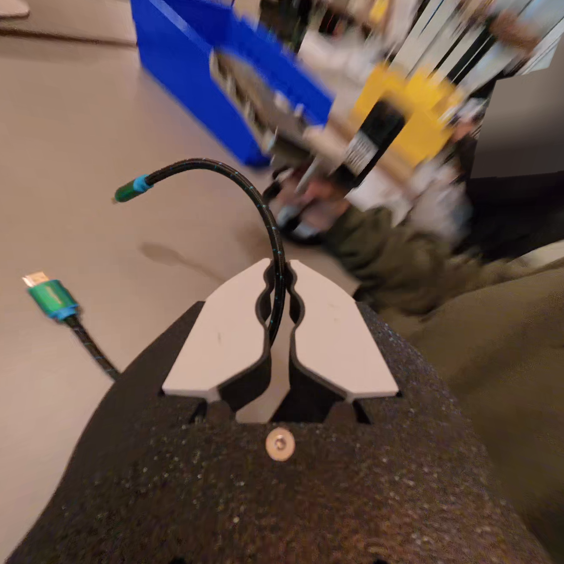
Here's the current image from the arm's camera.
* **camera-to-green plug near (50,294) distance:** 7.2 in
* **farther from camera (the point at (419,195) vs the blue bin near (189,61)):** the point at (419,195)
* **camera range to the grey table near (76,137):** 11.1 in
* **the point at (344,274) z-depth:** 14.3 in
